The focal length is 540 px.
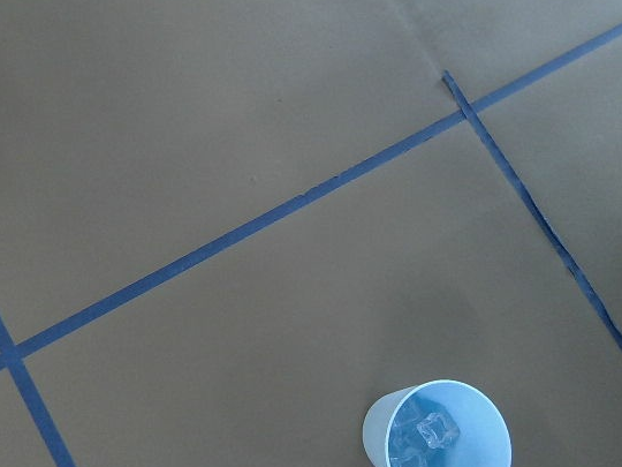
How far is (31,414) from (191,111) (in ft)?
0.799

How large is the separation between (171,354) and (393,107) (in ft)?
0.870

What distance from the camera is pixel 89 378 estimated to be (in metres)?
0.354

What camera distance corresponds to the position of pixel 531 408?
40.9 centimetres

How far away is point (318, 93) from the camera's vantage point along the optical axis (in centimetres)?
44.2

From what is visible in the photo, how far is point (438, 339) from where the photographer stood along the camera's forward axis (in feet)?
1.341

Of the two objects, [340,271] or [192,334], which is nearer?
[192,334]

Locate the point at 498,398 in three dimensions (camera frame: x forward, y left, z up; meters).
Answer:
(0.406, -0.141, -0.124)

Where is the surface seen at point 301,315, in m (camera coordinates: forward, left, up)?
(0.393, 0.007, -0.060)

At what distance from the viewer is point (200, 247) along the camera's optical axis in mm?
392

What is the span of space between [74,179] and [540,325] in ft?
1.226

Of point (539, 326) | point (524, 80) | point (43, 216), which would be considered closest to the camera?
point (43, 216)

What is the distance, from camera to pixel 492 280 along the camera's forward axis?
43.0 cm

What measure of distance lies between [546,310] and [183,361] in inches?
11.22

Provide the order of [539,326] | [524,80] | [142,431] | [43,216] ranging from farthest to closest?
[524,80] > [539,326] > [43,216] > [142,431]

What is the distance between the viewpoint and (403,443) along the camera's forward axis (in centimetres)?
36.9

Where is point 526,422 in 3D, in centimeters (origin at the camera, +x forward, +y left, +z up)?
(40.6, -16.3, -14.2)

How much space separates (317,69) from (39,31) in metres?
0.219

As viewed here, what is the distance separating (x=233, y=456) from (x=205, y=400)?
4.1 centimetres

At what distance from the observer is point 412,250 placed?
1.388 feet

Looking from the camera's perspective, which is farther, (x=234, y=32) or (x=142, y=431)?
(x=234, y=32)

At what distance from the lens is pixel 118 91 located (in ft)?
1.343

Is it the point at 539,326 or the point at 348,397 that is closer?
the point at 348,397
